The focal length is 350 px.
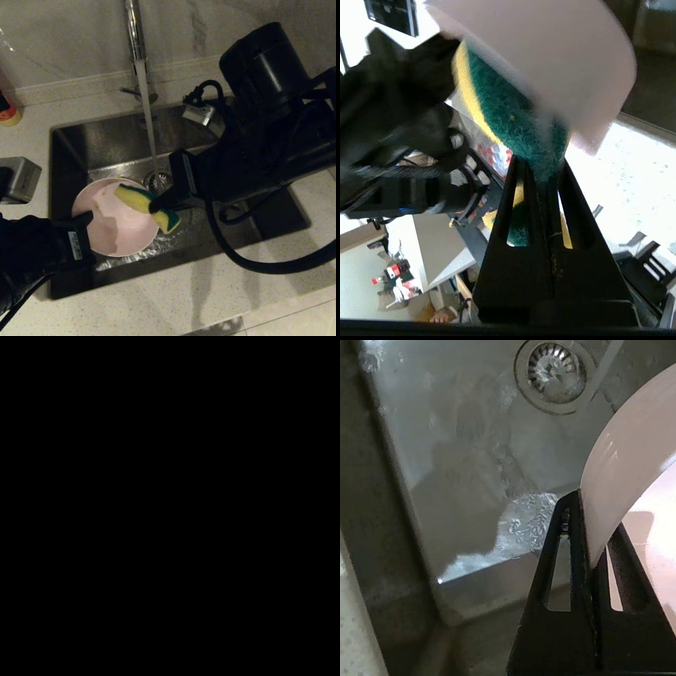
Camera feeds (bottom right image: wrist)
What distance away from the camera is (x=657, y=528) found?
0.17m

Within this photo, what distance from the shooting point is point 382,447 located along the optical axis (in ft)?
1.44

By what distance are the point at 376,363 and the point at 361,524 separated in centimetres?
26.8

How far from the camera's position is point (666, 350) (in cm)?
50.4

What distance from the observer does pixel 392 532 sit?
35.7 cm

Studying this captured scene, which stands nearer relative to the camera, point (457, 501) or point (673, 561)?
point (673, 561)

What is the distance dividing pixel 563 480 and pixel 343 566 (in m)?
0.31

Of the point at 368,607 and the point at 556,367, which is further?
the point at 556,367

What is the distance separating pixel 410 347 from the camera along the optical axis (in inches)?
18.35

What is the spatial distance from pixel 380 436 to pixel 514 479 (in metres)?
0.17

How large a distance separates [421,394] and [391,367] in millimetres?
47

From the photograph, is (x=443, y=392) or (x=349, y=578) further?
(x=443, y=392)

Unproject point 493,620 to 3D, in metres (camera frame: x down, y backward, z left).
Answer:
(0.130, -0.409, 0.016)

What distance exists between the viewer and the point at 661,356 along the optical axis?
0.50 metres

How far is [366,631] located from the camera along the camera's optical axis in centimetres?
21.8

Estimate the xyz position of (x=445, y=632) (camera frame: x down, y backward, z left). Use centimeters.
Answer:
(14.1, -40.5, 7.0)

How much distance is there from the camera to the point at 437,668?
0.30m

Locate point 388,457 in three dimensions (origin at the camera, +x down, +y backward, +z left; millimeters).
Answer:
(-60, -441, 141)

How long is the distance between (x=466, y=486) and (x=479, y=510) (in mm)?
35

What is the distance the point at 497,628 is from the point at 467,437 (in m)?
0.24

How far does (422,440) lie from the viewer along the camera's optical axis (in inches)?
17.92
